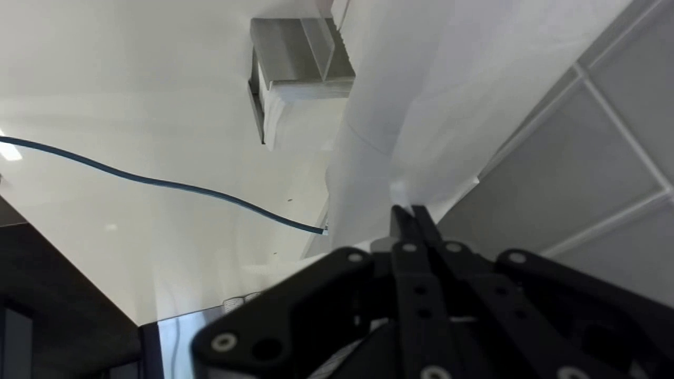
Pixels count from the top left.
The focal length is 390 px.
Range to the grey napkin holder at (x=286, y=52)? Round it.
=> Looks like 52 cm.
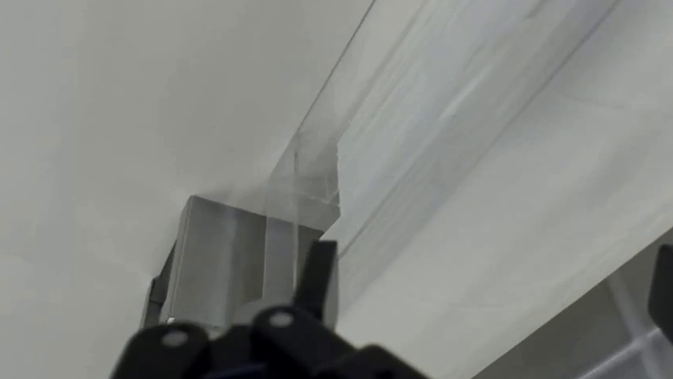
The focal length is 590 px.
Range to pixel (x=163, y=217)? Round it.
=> Looks like 49 cm.
